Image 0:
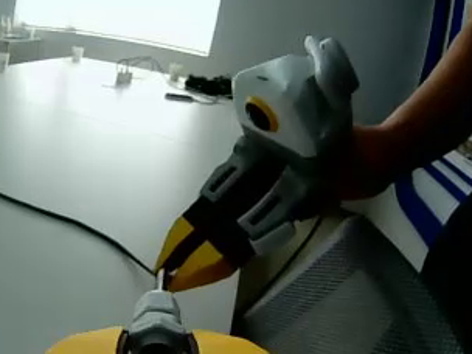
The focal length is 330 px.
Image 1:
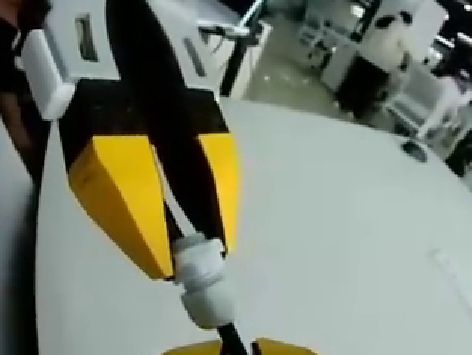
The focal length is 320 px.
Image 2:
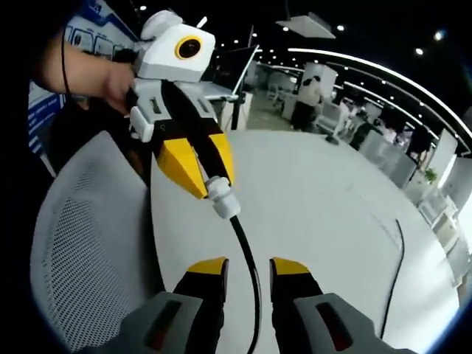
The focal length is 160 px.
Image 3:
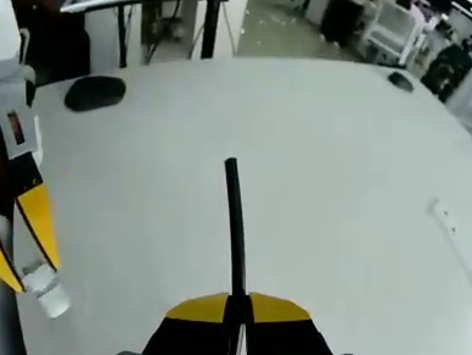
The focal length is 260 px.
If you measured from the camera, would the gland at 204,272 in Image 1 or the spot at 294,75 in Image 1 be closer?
The gland at 204,272 in Image 1.

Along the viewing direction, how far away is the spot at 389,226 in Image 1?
~19.7 inches.

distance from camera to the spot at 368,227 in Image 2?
~13.1 inches.

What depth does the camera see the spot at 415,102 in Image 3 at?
~24.7 inches.

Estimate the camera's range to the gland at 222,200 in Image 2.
~4.4 inches.

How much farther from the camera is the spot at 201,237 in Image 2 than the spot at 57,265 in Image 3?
5.4 inches.

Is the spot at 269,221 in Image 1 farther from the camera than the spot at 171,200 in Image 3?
Yes.

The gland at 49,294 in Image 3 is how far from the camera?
~4.1 inches.

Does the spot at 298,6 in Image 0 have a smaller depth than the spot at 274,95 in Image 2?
Yes.

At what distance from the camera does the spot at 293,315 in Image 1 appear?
~11.7 inches.

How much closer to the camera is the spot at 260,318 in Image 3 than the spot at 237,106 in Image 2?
25.2 inches.

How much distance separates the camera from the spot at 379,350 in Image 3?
~7.9 inches.

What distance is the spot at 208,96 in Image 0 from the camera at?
~60.3 inches.

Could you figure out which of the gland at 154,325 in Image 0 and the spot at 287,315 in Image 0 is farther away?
The spot at 287,315 in Image 0.

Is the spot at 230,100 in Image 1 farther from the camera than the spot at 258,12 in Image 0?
No.

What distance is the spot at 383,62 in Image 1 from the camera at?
~126.9 inches.

